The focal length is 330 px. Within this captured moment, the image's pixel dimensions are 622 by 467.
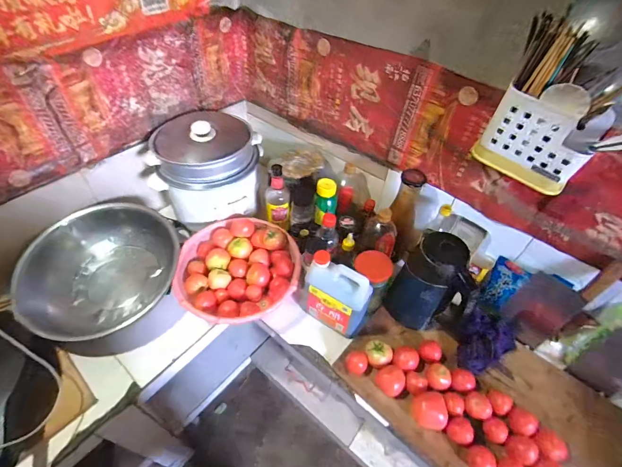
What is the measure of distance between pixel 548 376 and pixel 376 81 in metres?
0.851

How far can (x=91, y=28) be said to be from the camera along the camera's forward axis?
733 millimetres

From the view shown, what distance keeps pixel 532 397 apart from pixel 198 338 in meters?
0.863

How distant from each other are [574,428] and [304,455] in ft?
3.004

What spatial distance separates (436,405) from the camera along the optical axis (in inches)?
27.82

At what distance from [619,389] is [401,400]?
1.793 ft

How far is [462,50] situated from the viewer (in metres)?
0.646

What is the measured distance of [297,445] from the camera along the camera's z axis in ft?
4.200

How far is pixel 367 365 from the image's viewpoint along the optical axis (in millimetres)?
785

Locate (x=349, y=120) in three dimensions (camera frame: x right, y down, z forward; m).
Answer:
(0.111, -0.327, 0.947)

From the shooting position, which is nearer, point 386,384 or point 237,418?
point 386,384

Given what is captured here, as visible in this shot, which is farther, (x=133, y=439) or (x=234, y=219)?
(x=133, y=439)

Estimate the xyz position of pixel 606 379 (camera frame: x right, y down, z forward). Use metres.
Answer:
(0.739, 0.366, 0.818)

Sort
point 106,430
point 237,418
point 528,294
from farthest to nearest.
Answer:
point 237,418 > point 106,430 > point 528,294

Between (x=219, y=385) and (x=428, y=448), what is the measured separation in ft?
2.405

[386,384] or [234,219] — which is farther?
[234,219]

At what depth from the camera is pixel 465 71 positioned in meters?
0.660

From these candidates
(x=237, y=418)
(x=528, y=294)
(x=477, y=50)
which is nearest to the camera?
(x=477, y=50)

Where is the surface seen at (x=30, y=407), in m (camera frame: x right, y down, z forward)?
(-0.542, 0.337, 0.633)

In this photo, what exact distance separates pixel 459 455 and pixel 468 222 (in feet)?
1.771

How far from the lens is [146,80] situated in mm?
884

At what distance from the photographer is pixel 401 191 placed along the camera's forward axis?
870mm

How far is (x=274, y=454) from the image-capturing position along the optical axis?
4.156 ft
